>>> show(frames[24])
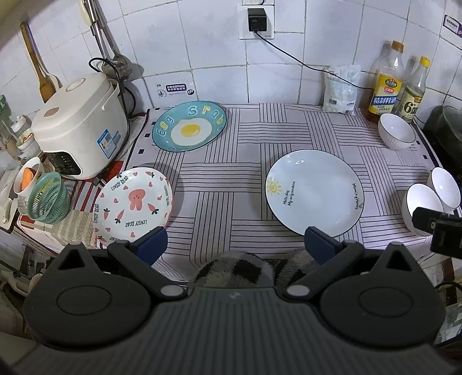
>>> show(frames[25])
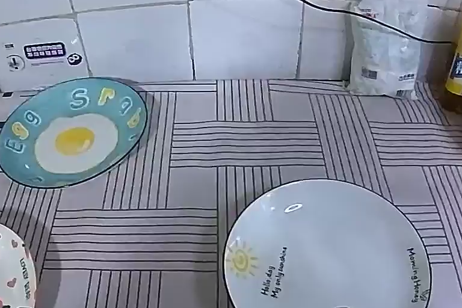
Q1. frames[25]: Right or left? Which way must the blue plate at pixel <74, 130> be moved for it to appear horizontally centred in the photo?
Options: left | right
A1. right

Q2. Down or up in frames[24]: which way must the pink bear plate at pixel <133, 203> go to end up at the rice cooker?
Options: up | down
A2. up

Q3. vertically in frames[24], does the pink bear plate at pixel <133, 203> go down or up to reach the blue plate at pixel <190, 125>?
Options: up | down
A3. up

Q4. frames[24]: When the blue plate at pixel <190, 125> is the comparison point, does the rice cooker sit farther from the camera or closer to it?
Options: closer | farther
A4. closer

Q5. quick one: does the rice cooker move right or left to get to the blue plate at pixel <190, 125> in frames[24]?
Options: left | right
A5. right

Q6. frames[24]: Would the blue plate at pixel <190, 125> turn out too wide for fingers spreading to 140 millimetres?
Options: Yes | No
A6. Yes

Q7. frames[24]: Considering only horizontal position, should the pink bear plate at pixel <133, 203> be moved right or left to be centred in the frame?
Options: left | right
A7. right

